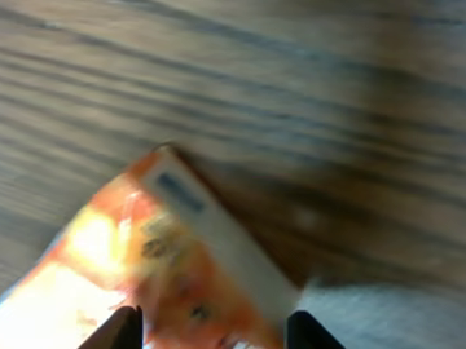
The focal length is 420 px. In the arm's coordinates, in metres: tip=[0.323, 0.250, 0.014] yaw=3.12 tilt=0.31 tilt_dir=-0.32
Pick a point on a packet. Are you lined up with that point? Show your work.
Packet: pixel (153, 251)
Spot straight below the gripper: (216, 330)
Gap right in the picture ≈ -0.014 m
Gap up in the picture ≈ 0.018 m
Picture right, in the arm's axes = (cos(yaw), sin(yaw)) = (cos(3.12), sin(3.12)) = (-1.000, 0.022)
Picture up, in the arm's axes = (-sin(yaw), cos(yaw)) = (-0.022, -1.000)
Move = gap right × picture right + gap up × picture up = -0.014 × (-1.000, 0.022) + 0.018 × (-0.022, -1.000) = (0.014, -0.018) m
Target = tip + move = (0.323, 0.250) + (0.014, -0.018) = (0.337, 0.232) m
Length of the move = √(0.014² + (-0.018)²) = 0.023 m
Lined up (within 0.02 m)? 0.023 ≥ 0.02, so no
